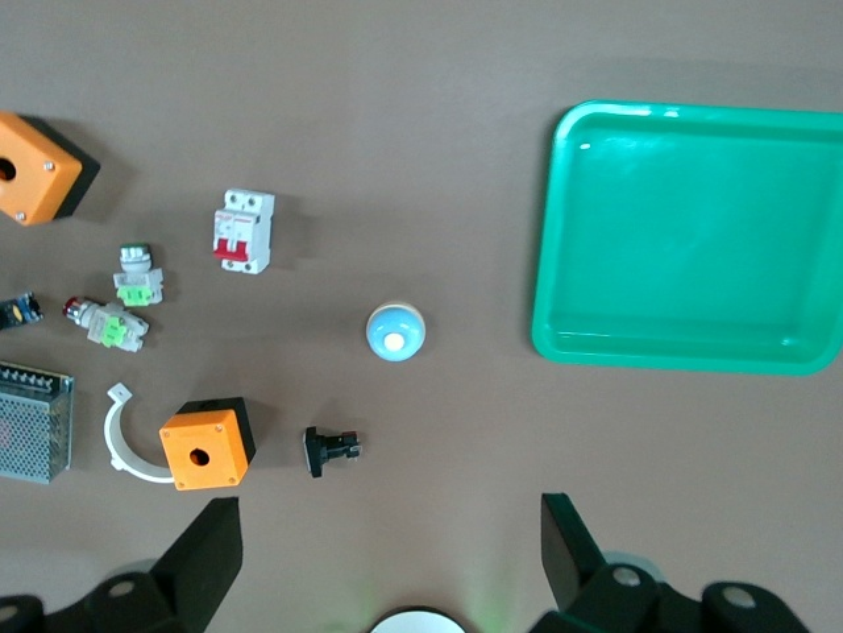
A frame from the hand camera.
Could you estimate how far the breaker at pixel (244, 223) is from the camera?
The breaker at pixel (244, 223) is at a depth of 474 mm.

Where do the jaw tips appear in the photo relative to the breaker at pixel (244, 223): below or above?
The jaw tips appear below the breaker at pixel (244, 223) in the photo.

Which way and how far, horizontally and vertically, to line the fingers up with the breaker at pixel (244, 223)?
In its own frame, the gripper should go toward the breaker at pixel (244, 223) by 154 mm to the left and 111 mm up.

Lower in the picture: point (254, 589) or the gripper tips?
Point (254, 589) is lower in the picture.

